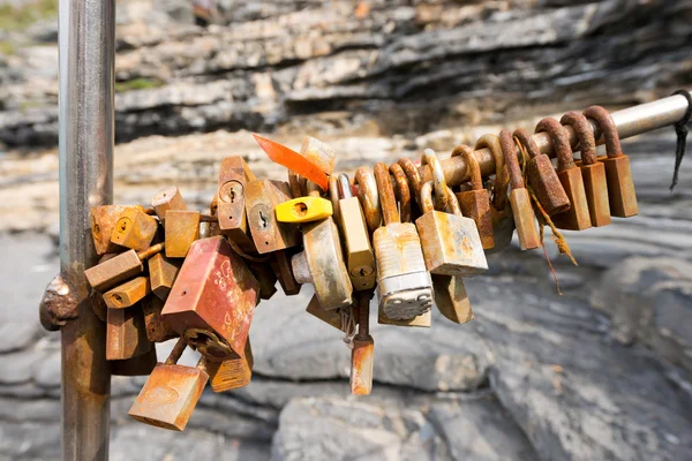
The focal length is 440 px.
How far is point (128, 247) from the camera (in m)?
0.234
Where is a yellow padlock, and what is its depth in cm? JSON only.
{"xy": [303, 210], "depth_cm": 22.1}
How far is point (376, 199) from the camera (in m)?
0.243
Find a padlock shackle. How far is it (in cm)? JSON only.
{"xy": [581, 136], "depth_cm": 26.7}
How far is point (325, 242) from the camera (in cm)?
21.9
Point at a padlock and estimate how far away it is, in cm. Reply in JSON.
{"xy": [399, 259], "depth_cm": 21.9}
